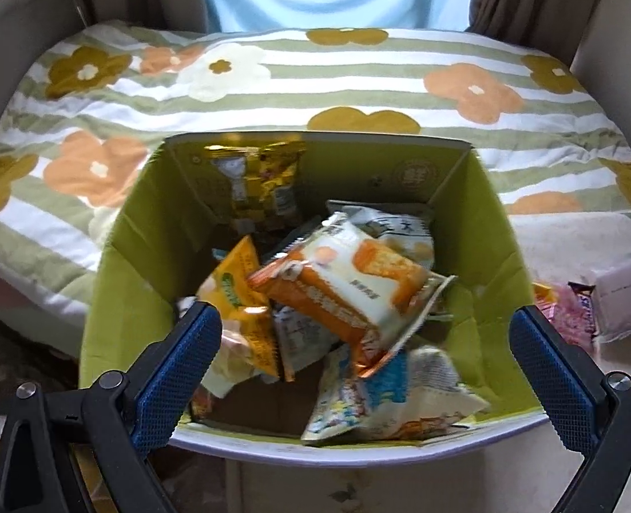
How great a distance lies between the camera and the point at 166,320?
309 mm

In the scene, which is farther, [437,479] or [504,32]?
[504,32]

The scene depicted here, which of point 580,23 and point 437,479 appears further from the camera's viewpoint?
point 580,23

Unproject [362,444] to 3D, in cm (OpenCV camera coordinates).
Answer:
(2.7, 12.6, 20.9)

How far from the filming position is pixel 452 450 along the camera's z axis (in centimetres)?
16.5

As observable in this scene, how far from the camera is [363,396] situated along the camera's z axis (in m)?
0.217

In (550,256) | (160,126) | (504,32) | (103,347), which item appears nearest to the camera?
(103,347)

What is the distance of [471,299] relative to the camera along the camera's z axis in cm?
29.7

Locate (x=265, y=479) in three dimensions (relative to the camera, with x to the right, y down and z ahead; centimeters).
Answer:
(-5.1, 19.8, 26.4)

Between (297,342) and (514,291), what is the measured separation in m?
0.166

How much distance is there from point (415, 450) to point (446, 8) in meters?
1.577

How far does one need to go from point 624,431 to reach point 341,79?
0.964 metres

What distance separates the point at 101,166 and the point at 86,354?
25.46 inches

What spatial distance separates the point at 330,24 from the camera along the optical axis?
124.1 cm

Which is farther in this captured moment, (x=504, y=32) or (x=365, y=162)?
(x=504, y=32)

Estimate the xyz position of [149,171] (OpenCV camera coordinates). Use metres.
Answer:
(-0.154, -0.071, 0.289)

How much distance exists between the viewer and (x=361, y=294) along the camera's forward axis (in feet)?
0.737

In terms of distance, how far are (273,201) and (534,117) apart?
84.4 centimetres

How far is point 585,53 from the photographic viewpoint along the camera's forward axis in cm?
92.6

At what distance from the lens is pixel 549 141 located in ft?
2.387

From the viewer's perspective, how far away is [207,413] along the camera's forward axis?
28.2 cm

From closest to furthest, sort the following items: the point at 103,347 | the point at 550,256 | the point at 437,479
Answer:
the point at 103,347 < the point at 437,479 < the point at 550,256

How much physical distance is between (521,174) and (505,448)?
62.8cm
